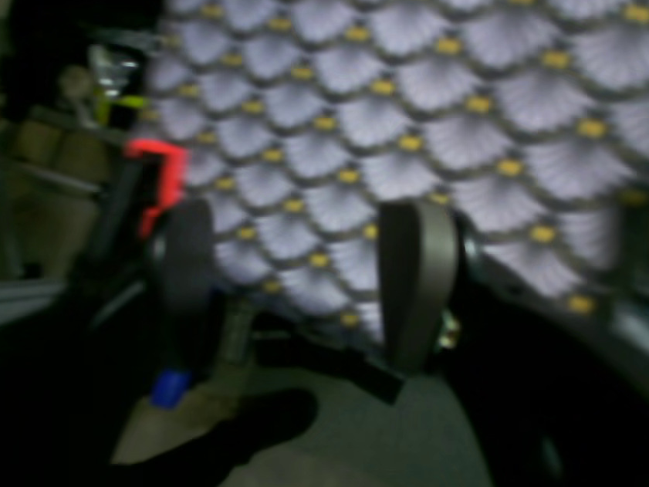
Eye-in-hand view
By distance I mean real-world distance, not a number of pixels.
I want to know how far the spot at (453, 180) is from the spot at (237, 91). 11.4 cm
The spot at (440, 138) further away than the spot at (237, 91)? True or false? False
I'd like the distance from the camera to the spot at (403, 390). 102.9 cm
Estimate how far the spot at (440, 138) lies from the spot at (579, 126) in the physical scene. 4.8 cm
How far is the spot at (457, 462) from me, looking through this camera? 96.9 cm
